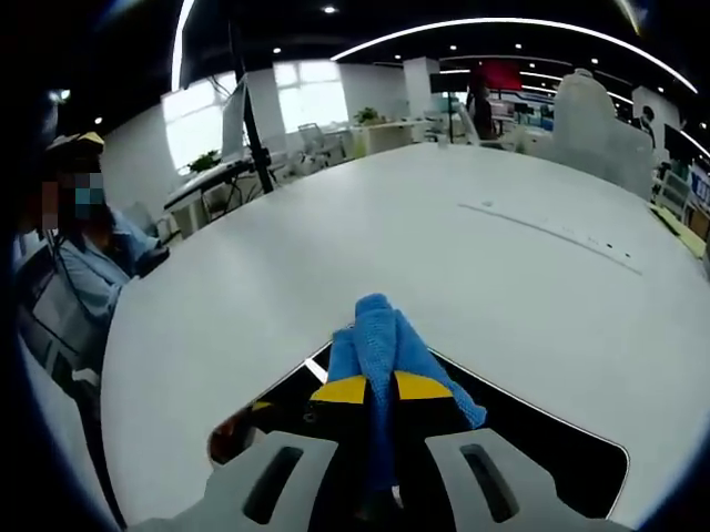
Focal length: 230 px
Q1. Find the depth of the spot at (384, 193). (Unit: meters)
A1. About 0.393 meters from the camera.

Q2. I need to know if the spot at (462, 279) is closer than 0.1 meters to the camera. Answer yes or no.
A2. no

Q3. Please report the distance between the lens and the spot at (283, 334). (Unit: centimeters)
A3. The camera is 17.3 centimeters from the spot at (283, 334).

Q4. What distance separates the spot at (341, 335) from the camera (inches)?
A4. I'd say 5.8 inches.

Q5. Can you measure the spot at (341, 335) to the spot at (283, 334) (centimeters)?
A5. Approximately 5.7 centimeters.

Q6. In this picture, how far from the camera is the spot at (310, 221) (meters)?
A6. Around 0.343 meters.

